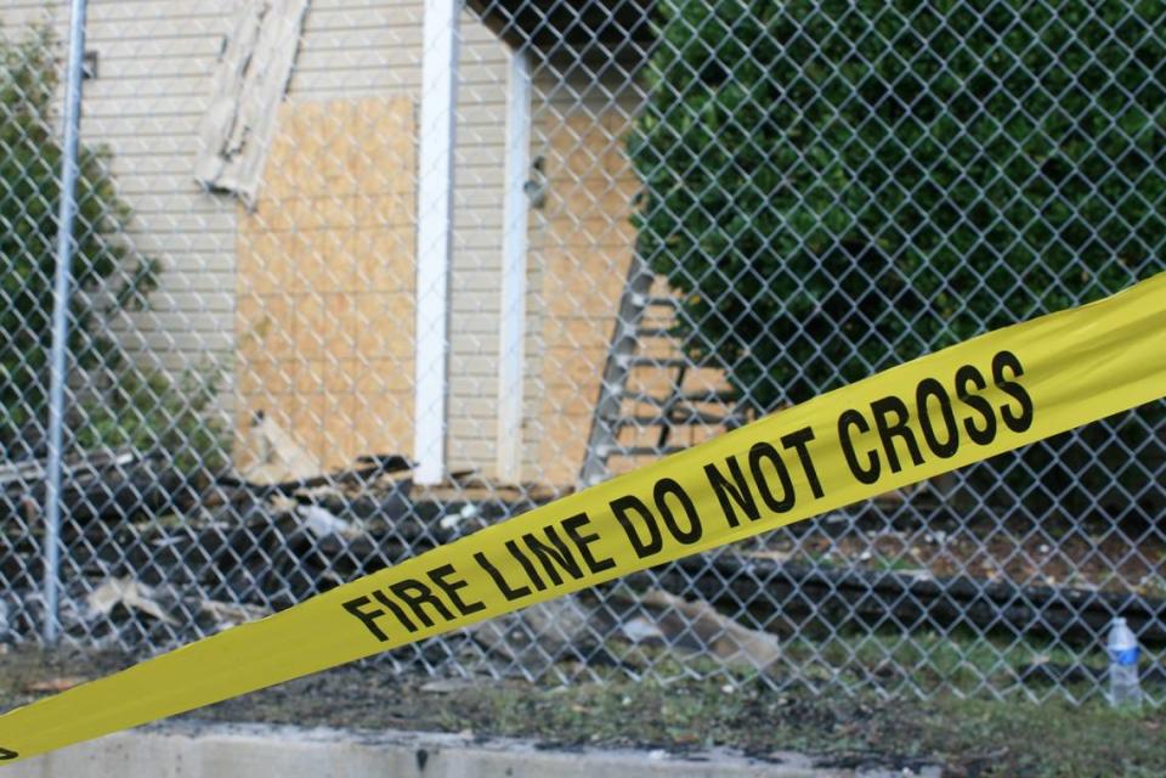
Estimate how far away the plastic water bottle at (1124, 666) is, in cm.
360.5
